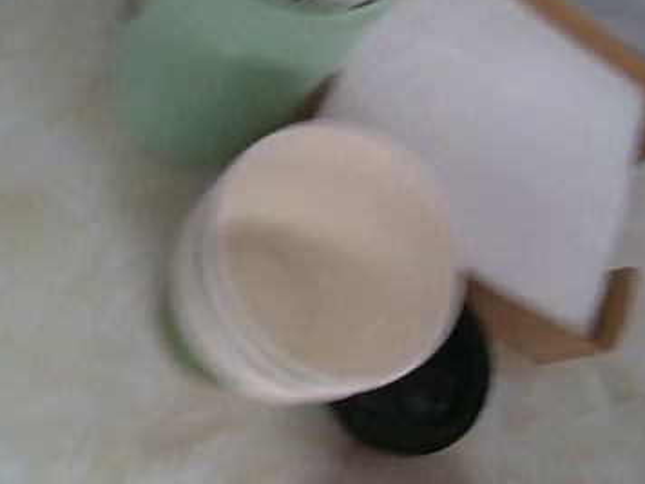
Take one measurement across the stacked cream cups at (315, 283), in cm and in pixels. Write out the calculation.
Actual size ≈ 8.6 cm
Edge pixels: (270, 136), (351, 396)
Size in the image = √((351 - 270)² + (396 - 136)²) = 272 px
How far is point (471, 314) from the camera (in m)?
0.38
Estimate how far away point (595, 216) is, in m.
0.44
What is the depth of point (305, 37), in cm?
27.0
